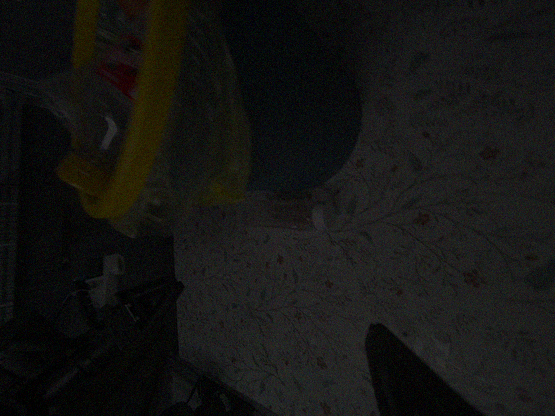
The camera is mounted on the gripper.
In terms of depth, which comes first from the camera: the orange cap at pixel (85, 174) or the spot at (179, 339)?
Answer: It's the orange cap at pixel (85, 174).
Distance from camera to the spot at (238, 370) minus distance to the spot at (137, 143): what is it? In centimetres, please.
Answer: The spot at (238, 370) is 40.7 cm farther back.
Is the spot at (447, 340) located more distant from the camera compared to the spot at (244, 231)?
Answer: No
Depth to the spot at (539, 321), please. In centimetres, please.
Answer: Estimated at 23.2 cm.
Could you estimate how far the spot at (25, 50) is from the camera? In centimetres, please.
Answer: 48.1 cm from the camera.
